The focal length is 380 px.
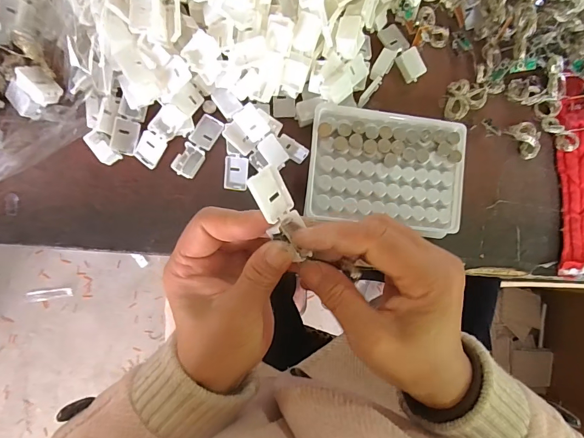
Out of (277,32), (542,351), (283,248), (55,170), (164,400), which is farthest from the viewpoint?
(542,351)

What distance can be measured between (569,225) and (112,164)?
0.416 metres

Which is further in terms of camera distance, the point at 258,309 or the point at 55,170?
the point at 55,170

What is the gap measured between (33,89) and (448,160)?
1.084 ft

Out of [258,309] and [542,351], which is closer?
[258,309]

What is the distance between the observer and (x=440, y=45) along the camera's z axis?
0.367 meters

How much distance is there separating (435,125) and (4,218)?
0.363 m

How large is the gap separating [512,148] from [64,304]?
1067 mm

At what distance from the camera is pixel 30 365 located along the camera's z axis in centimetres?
100.0

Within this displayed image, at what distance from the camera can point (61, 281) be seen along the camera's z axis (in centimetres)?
101.8

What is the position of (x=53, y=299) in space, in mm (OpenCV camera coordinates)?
(-603, 208, 1019)

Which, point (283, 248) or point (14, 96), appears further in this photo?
point (14, 96)

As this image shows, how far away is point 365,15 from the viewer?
0.321 m

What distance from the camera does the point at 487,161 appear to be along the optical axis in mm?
357

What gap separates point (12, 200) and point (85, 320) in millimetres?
792

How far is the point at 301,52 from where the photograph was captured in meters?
0.317

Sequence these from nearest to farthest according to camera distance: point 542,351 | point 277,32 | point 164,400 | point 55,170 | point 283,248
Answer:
point 283,248, point 164,400, point 277,32, point 55,170, point 542,351

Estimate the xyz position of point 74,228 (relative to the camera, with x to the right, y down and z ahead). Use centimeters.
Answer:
(-17.8, 0.9, 33.2)

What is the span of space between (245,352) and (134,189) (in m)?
0.184

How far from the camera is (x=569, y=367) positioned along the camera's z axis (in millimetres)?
936

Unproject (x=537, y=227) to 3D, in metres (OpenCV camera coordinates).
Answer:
(0.237, 0.008, 0.354)

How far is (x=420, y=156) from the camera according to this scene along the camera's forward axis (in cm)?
32.0

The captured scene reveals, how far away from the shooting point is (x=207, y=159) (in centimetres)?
33.8
